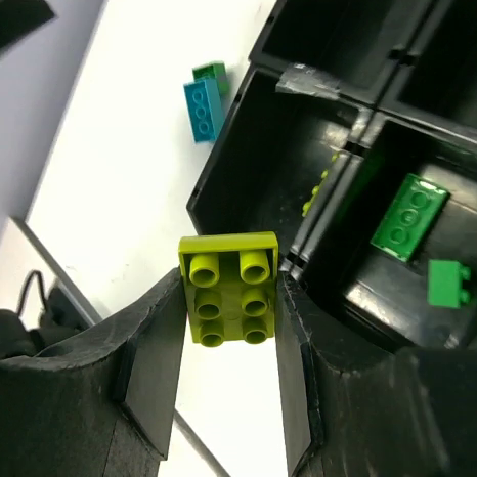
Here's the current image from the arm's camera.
The image puts the green brick @ (418, 203) at a depth of 12 inches.
Seen from the camera, the lime-yellow lego @ (227, 269) lies at a depth of 6 inches.
